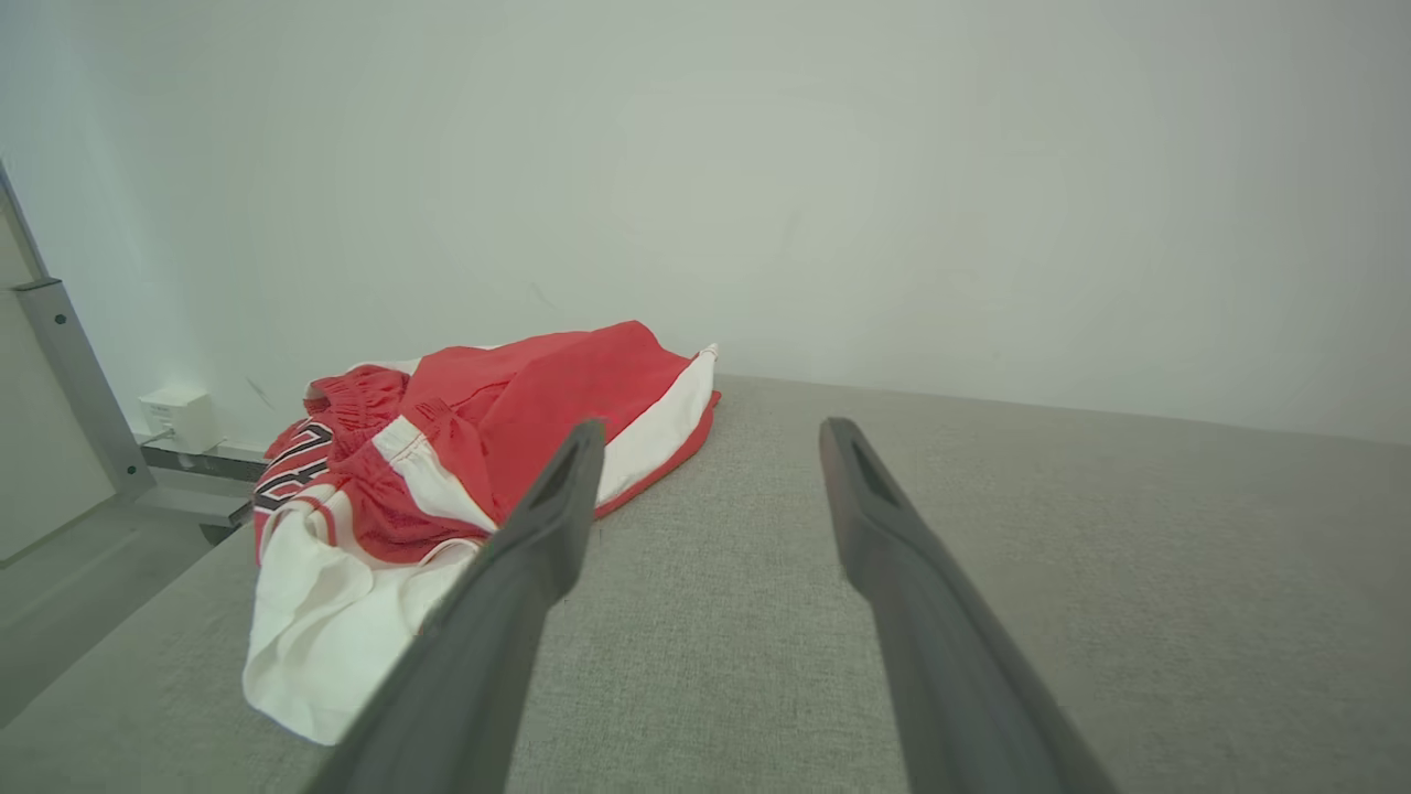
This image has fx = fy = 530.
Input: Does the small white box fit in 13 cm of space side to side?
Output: Yes.
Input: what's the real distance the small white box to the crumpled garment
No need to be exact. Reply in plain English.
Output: Roughly 88 cm in a straight line.
